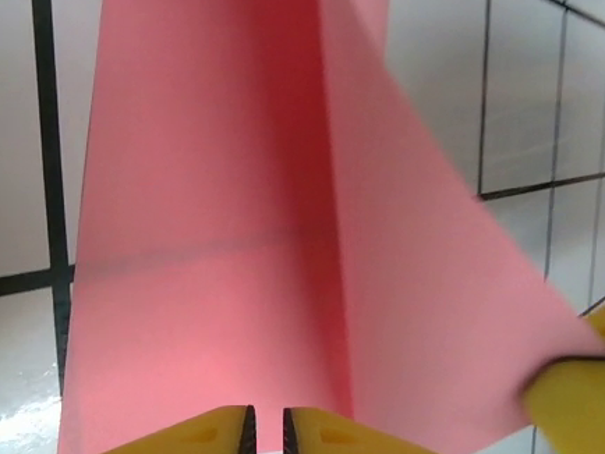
> Is point (317, 428) more in the foreground than the tiles at pixel (140, 359)? Reply YES or NO.
YES
> Is point (140, 138) more in the foreground than point (283, 304)? Reply YES or NO.
YES
> Is point (583, 217) more in the foreground than point (25, 160)? Reply YES or NO.
NO
> Please tell me the depth of point (271, 149) as seen from the camera. Measure in millimeters. Tell me briefly.
155 mm.
> Estimate how far from the lens point (296, 322) is. Measure in millimeters. Answer in a sentence.
That's 170 mm.
> how far away is the tiles at pixel (140, 359) from point (583, 217)
Measure in millimeters. Tell me briefly.
Estimated: 349 mm.
